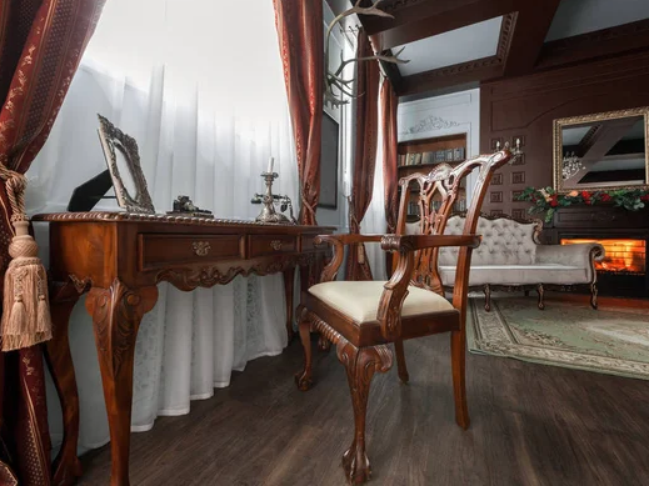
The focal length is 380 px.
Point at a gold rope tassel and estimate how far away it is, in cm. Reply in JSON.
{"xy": [24, 295], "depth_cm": 81.4}
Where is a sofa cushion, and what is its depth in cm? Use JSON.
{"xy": [519, 275], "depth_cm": 288.7}
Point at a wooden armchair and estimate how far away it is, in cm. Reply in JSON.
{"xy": [398, 297], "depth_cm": 106.6}
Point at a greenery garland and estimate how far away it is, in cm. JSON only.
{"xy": [597, 198], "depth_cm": 364.4}
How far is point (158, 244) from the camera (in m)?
0.936
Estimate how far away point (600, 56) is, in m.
3.875
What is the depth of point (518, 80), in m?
4.316
